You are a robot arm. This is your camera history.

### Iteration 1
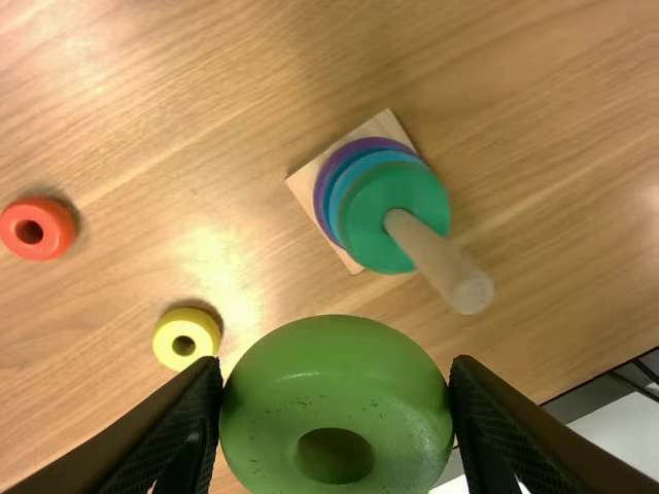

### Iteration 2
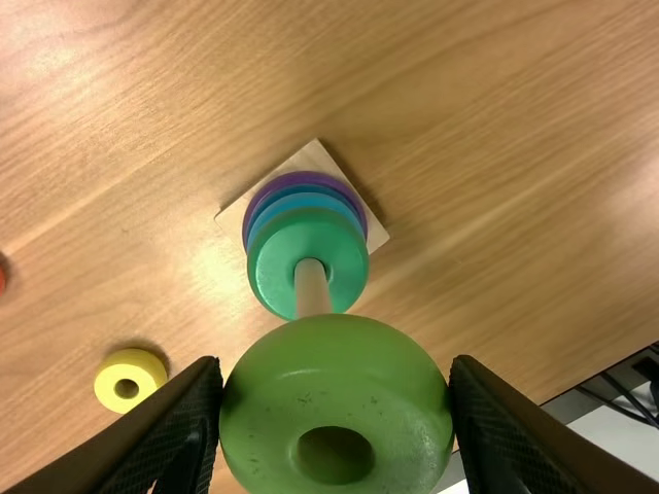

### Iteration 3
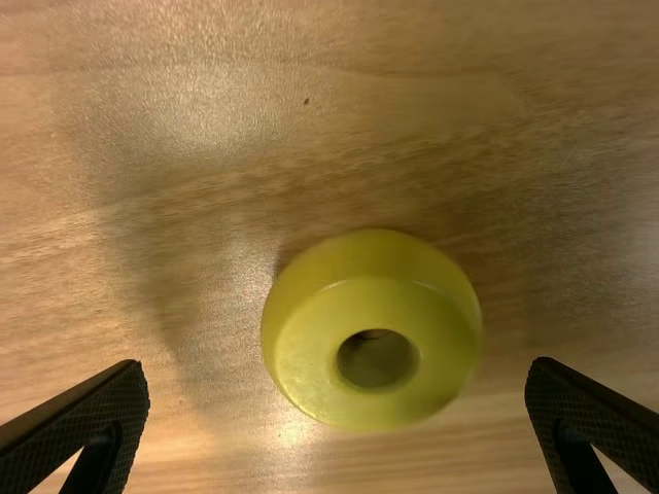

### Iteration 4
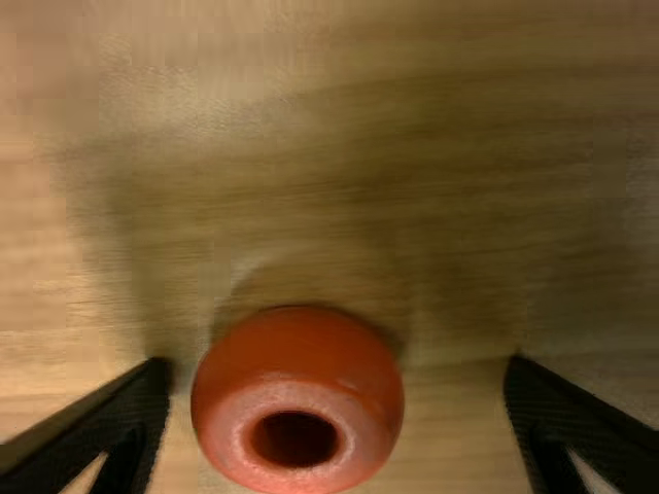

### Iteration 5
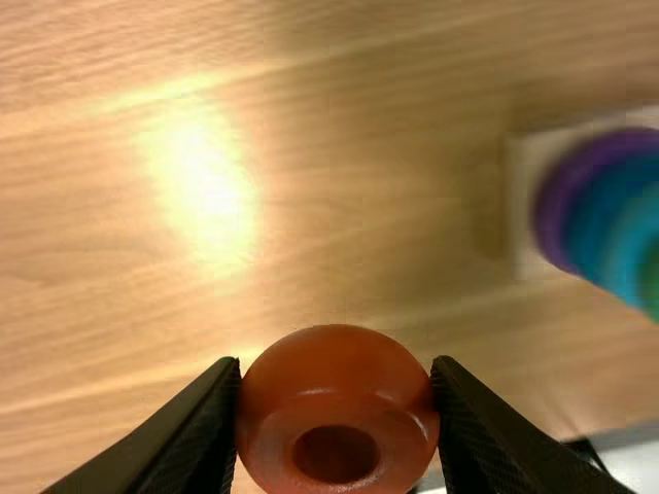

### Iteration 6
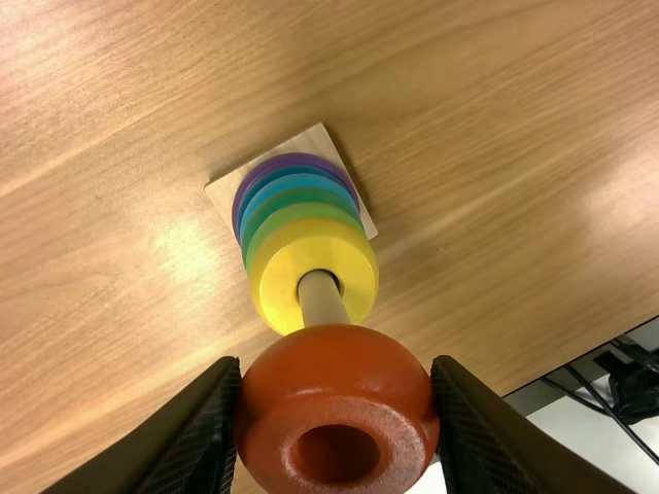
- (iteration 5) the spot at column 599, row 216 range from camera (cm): 16.6
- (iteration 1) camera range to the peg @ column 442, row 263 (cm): 13.6
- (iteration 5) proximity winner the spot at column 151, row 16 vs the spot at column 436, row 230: spot at column 151, row 16
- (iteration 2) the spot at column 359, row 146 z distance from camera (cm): 27.2
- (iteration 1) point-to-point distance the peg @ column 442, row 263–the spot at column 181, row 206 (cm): 20.9
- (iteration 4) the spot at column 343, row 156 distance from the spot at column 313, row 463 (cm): 6.0
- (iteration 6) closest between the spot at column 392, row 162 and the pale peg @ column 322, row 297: pale peg @ column 322, row 297
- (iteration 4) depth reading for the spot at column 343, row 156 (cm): 6.7
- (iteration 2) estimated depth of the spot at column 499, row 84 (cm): 26.9
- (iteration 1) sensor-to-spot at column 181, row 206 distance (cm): 28.4
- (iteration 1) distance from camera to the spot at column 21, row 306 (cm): 29.3
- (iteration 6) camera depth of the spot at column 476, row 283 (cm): 32.3
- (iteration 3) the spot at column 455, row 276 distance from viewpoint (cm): 8.3
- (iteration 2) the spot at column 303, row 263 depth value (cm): 18.4
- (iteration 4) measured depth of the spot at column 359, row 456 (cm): 7.5
